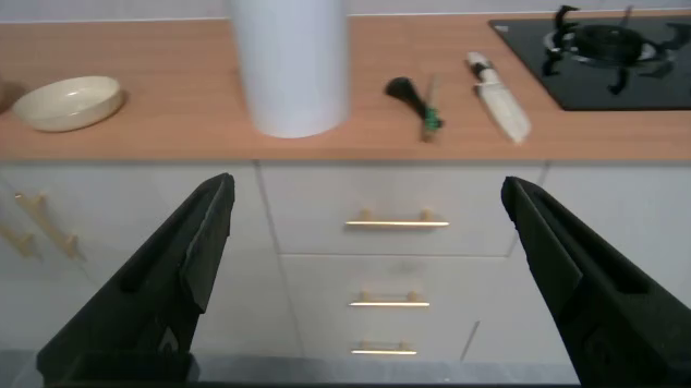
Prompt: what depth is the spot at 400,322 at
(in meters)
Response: ~0.677 m.

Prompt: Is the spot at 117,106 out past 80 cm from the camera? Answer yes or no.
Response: No.

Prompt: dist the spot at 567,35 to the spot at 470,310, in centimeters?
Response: ~50.4 cm.

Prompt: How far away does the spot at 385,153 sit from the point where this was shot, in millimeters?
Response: ~388 mm.

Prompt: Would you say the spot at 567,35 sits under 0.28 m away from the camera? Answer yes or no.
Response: No.

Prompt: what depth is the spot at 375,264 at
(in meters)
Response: ~0.548 m.

